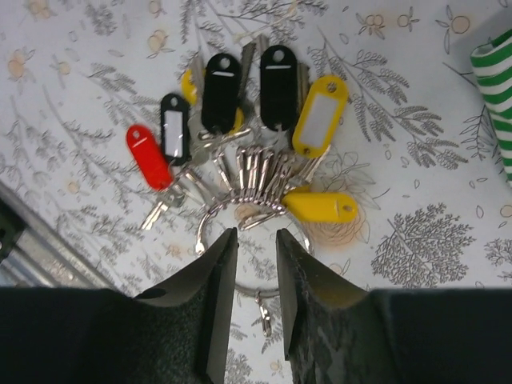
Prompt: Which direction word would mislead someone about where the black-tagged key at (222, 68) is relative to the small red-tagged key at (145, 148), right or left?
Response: left

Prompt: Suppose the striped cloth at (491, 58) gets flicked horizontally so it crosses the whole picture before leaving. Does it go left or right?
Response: left

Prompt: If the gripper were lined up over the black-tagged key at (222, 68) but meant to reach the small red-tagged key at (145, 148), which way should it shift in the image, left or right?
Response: left

